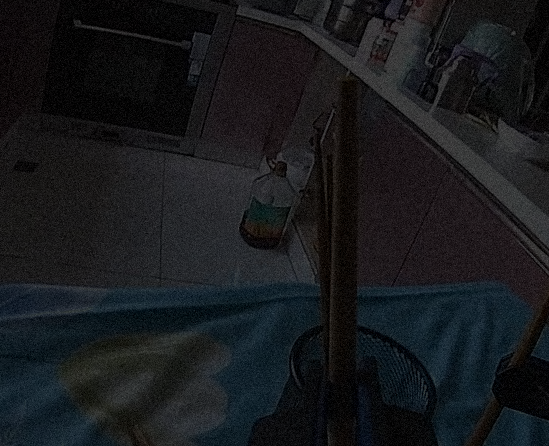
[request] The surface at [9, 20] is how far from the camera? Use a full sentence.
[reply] The camera sees the surface at [9, 20] at a depth of 159.1 centimeters.
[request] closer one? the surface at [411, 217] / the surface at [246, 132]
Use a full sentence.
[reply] Of the surface at [411, 217] and the surface at [246, 132], the shallower in depth is the surface at [411, 217].
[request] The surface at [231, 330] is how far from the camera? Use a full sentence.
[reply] Looking through the camera, the surface at [231, 330] is about 40.8 centimeters away.
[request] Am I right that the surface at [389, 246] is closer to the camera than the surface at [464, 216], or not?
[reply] no
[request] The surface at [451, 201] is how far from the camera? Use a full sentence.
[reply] From the lens, the surface at [451, 201] is about 99.6 centimeters away.
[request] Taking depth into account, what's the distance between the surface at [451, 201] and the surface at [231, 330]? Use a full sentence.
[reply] Taking depth into account, the surface at [451, 201] and the surface at [231, 330] are 72.8 centimeters apart.
